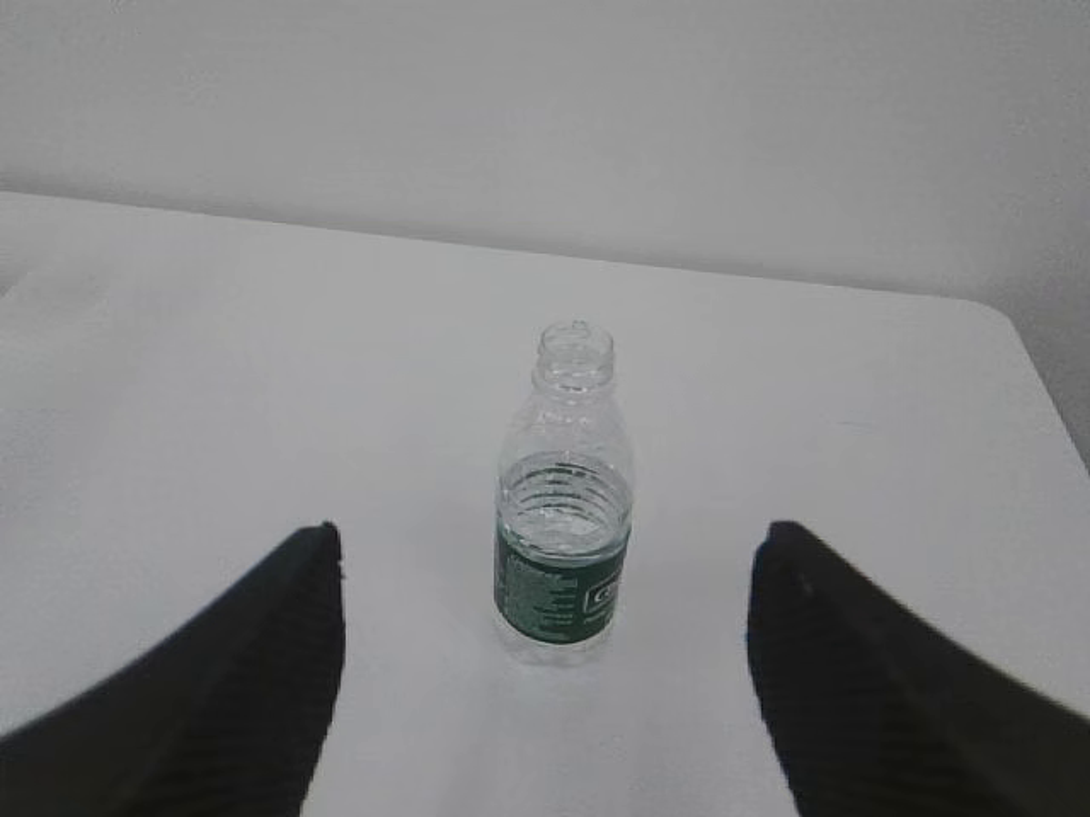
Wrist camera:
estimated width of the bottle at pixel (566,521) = 58 mm
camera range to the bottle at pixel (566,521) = 358 mm
